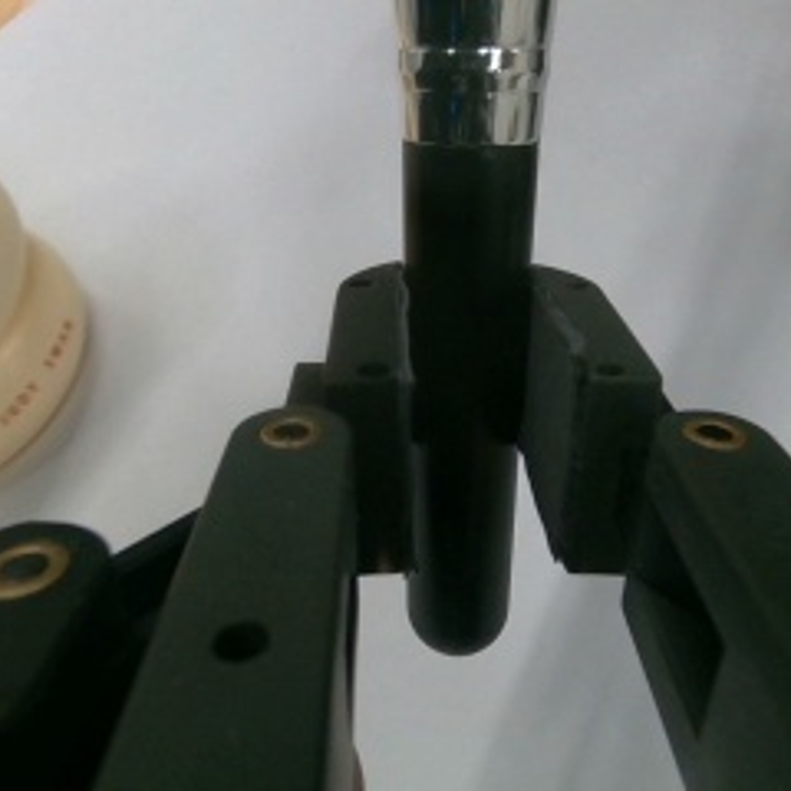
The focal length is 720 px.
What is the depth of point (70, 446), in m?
0.221
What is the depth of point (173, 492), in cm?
20.8
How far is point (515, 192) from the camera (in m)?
0.101
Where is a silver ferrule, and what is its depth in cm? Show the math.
Position in the image: (472, 54)
Edges: (403, 72), (542, 72)
Size in the image = 542 - 403 = 139 px
Physical size ≈ 1.9 cm
Depth = focal length * physical size / size in the image = 720 * 1.9 / 139 = 9.8 cm
